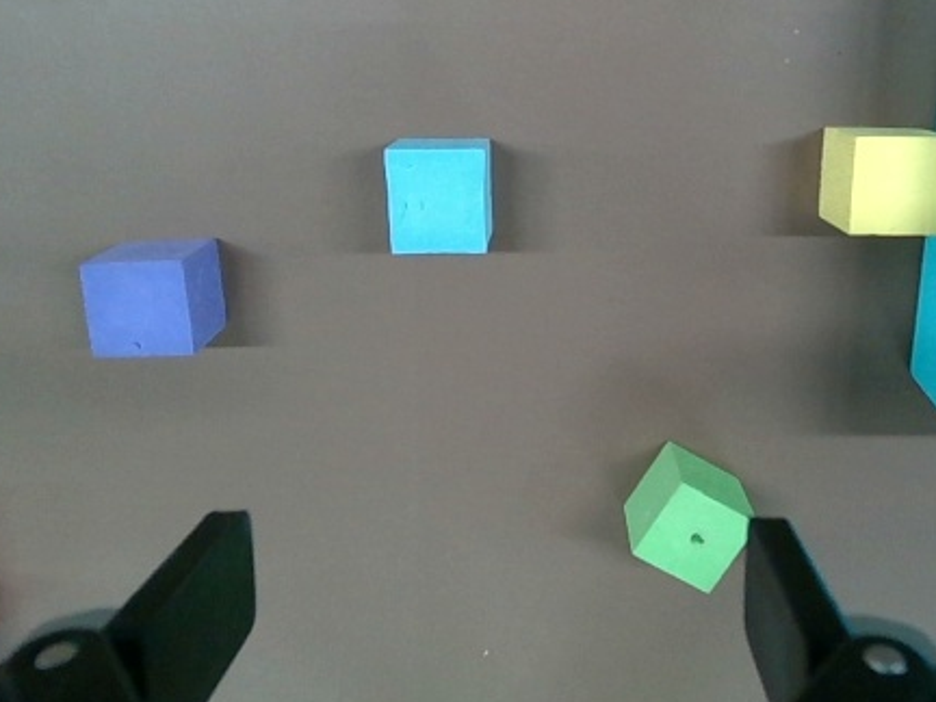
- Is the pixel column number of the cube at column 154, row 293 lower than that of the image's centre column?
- yes
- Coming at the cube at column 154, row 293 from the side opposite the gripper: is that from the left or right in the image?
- left
